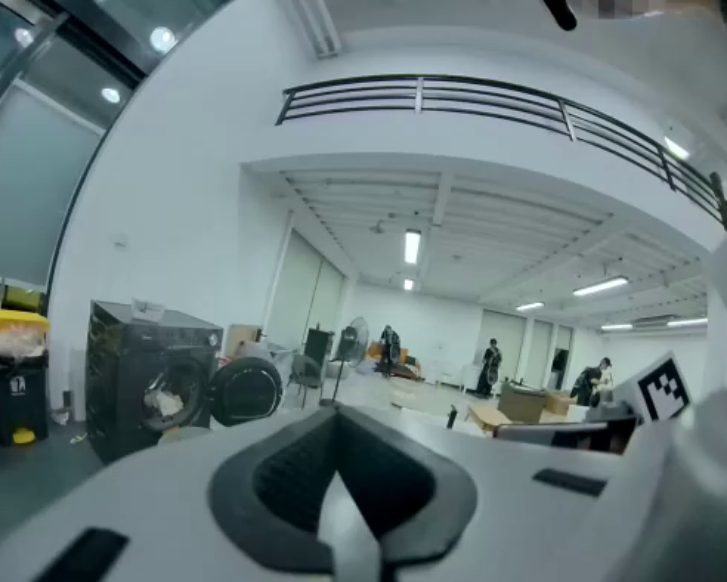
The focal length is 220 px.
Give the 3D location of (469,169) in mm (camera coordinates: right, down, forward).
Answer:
(833, -939, 1569)

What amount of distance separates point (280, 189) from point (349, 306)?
14.009ft

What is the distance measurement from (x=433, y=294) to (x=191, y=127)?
6.43 metres

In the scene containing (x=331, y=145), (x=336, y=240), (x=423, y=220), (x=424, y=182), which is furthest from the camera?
(x=336, y=240)

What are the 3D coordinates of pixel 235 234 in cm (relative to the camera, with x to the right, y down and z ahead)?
(-132.0, -61.3, 206.8)

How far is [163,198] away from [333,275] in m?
4.25

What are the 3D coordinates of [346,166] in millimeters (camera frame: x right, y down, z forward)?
(-130, -1119, 1855)

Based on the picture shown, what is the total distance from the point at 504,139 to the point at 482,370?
5811 mm

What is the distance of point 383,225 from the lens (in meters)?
2.82

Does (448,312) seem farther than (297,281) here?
Yes

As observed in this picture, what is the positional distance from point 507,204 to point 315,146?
2023 mm

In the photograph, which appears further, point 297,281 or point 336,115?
point 297,281

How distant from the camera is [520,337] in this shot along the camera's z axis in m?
5.94

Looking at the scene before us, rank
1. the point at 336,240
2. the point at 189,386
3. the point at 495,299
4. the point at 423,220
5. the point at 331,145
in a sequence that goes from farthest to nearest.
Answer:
the point at 495,299 > the point at 336,240 > the point at 423,220 > the point at 331,145 > the point at 189,386

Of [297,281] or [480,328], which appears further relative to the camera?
[480,328]

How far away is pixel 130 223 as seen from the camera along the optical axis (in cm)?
102.5

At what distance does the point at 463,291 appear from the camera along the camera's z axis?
6.04 metres

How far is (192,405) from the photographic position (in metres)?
0.94

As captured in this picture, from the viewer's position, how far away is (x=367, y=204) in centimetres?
291.4

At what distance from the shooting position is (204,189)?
158.2cm

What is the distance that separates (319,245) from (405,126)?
2.92m

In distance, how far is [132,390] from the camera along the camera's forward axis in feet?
1.88

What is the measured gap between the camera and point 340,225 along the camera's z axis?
3.76 metres
